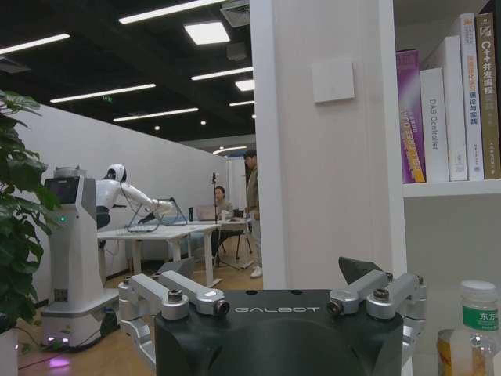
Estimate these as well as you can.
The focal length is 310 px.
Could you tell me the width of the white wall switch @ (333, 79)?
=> approximately 8.6 cm
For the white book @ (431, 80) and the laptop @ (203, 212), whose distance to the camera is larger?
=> the laptop
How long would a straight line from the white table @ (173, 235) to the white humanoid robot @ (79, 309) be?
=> approximately 101.6 cm
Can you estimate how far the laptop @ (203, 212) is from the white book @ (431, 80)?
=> approximately 408.9 cm
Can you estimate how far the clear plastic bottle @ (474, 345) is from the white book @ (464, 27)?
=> approximately 44.5 cm
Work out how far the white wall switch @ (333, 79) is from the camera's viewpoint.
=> approximately 67.6 cm
